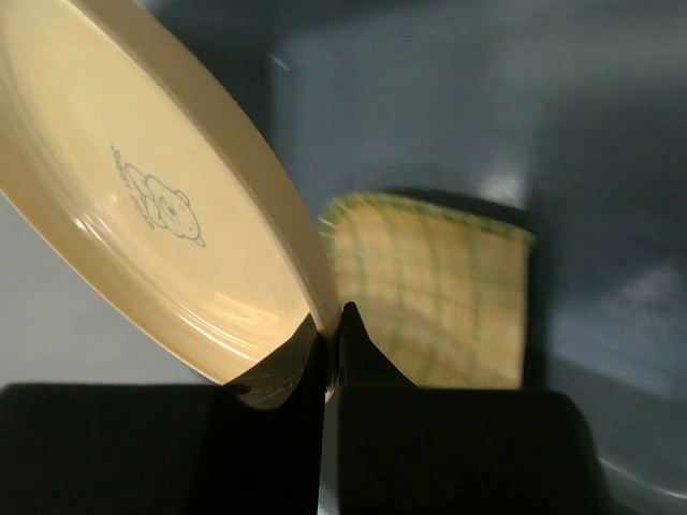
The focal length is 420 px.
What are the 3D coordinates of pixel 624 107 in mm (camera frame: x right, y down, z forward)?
(144, -78, 222)

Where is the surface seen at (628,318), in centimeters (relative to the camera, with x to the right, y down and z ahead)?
(15.7, 3.6, 23.8)

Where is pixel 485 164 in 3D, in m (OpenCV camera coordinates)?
(0.091, -0.062, 0.289)

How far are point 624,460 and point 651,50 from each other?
0.232 meters

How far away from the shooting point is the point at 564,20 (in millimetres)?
236

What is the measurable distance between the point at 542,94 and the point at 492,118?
1.39 inches

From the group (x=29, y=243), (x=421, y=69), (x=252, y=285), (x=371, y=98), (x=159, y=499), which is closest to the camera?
(x=159, y=499)

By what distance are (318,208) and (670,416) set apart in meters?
0.329

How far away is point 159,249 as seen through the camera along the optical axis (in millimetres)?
202

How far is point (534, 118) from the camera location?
0.259 meters

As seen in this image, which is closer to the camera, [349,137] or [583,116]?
[583,116]

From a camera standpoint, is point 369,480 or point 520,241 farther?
point 520,241

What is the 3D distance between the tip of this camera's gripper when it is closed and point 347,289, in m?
0.217

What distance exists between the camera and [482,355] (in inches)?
11.38

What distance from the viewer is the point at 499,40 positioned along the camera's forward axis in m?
0.266

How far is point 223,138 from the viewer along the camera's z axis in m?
0.088

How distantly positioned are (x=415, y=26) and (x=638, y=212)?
0.202m

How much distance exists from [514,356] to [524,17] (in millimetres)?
210

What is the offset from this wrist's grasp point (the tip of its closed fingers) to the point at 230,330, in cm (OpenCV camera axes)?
(-5.3, 1.8, 5.4)

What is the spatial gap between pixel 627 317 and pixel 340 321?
19.9cm

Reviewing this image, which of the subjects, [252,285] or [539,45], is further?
[539,45]

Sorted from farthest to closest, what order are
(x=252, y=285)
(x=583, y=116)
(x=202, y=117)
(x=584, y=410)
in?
(x=584, y=410)
(x=583, y=116)
(x=252, y=285)
(x=202, y=117)

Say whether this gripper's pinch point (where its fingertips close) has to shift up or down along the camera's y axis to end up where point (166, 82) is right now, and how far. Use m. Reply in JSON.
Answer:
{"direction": "up", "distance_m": 0.053}

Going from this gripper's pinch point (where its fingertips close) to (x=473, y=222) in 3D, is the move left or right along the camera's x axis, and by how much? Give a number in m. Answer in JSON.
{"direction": "right", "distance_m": 0.084}

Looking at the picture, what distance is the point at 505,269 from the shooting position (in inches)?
10.34

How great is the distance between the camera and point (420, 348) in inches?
12.83

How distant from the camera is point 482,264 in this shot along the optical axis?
0.271 metres
